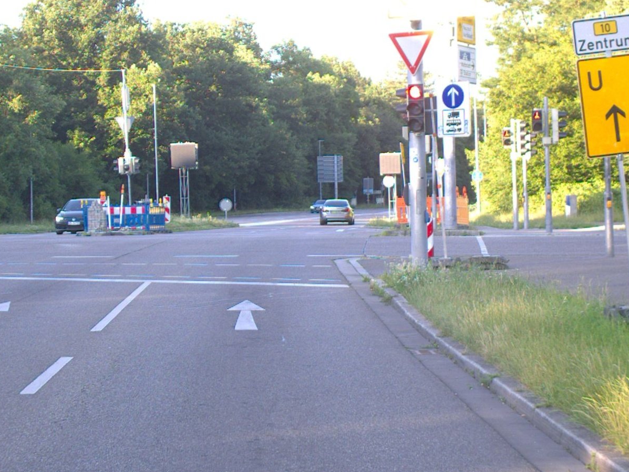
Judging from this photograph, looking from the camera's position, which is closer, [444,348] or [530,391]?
[530,391]

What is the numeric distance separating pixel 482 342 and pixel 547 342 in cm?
258

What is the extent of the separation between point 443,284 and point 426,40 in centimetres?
815

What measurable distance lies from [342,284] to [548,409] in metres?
16.0

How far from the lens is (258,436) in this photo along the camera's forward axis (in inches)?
437

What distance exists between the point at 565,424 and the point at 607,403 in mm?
696

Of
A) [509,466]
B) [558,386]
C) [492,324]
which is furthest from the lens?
[492,324]

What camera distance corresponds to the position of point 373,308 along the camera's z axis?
22853 millimetres

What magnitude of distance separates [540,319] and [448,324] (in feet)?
9.04

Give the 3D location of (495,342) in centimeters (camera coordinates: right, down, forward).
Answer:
(160, 94, 1600)

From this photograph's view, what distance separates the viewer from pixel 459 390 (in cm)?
1385

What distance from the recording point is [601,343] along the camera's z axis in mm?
14224

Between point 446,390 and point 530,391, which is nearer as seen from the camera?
point 530,391

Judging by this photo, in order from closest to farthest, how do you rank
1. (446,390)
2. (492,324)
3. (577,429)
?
(577,429) → (446,390) → (492,324)

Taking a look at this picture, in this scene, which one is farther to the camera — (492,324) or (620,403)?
(492,324)

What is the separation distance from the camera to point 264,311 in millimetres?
22352

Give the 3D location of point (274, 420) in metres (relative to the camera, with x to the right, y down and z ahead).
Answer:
(-0.27, 1.21, 11.90)

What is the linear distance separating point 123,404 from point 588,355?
12.0 feet

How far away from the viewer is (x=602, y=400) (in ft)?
35.6

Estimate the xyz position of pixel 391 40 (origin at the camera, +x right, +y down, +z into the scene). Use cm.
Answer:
(127, -322, 2993)

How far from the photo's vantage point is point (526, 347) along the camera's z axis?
46.2 ft

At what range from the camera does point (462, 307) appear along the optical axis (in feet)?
64.1

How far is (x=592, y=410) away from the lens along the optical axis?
11.1 metres
